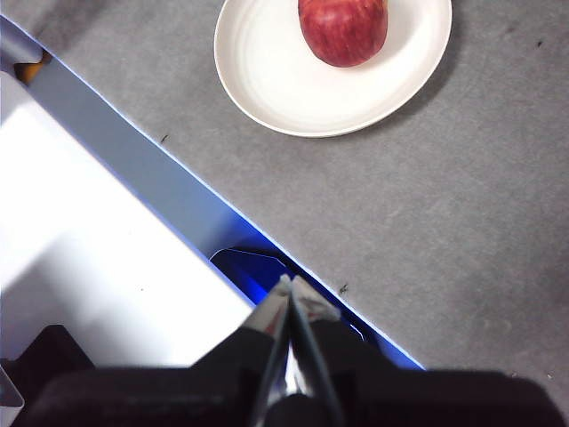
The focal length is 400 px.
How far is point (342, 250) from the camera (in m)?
0.318
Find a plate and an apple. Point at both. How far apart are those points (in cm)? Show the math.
Plate: pixel (284, 80), depth ~ 36.4 cm
Apple: pixel (342, 29), depth ~ 29.6 cm
Offset in the image plane ~ 4.6 cm
Depth offset = 36.4 - 29.6 = 6.8 cm
Distance = sqrt(offset in the image plane**2 + depth offset**2) = sqrt(4.6**2 + 6.8**2) = 8.2 cm
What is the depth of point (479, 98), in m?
0.319
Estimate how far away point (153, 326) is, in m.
0.343
